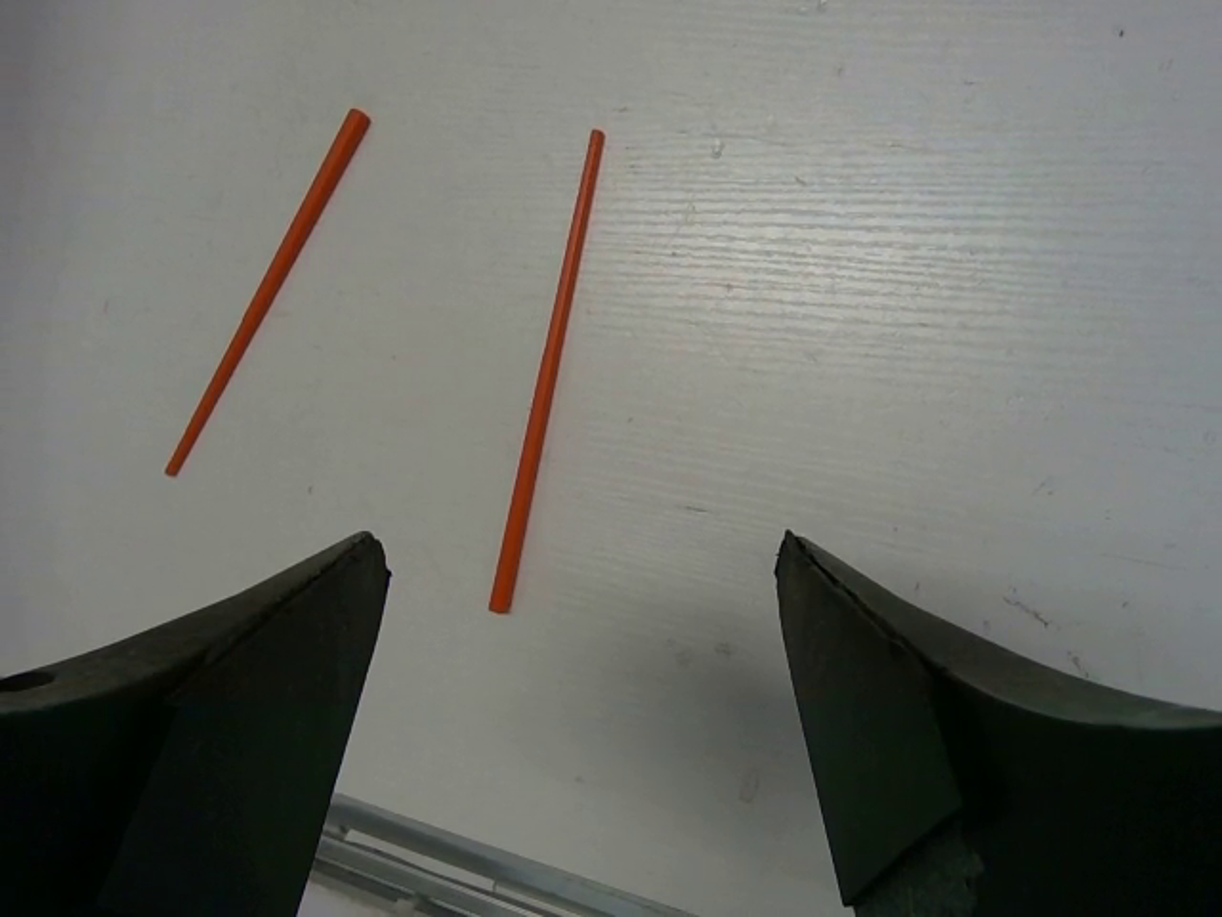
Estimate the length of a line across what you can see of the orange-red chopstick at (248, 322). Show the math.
Real size ≈ 18.9 cm
Edges: (167, 474), (362, 113)
Apparent size = √((362 − 167)² + (474 − 113)²) = 410 px
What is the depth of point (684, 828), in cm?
28.5
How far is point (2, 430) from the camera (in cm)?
38.6
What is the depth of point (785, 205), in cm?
25.8
